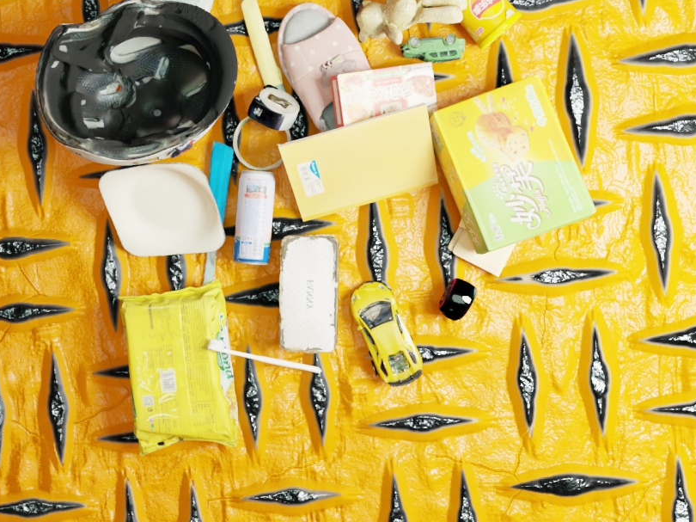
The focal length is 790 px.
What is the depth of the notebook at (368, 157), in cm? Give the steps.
Edge pixels: (289, 183), (432, 142)
True size: about 21.0 cm
Size in pixels = sqrt((432 - 289)^2 + (183 - 142)^2) = 149 px
Depth = focal length * true size / size in pixels = 790 * 21.0 / 149 = 111.3 cm
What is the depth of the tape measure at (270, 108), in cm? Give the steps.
Edge pixels: (253, 98), (296, 119)
True size: about 6.9 cm
Size in pixels = sqrt((296 - 253)^2 + (119 - 98)^2) = 48 px
Depth = focal length * true size / size in pixels = 790 * 6.9 / 48 = 113.6 cm
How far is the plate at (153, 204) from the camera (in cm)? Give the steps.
Edge pixels: (106, 209), (218, 210)
True size: about 16.2 cm
Size in pixels = sqrt((218 - 106)^2 + (210 - 209)^2) = 112 px
Depth = focal length * true size / size in pixels = 790 * 16.2 / 112 = 114.3 cm
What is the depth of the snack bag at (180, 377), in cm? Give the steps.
Edge pixels: (213, 280), (232, 446)
True size: about 24.4 cm
Size in pixels = sqrt((232 - 213)^2 + (446 - 280)^2) = 167 px
Depth = focal length * true size / size in pixels = 790 * 24.4 / 167 = 115.4 cm
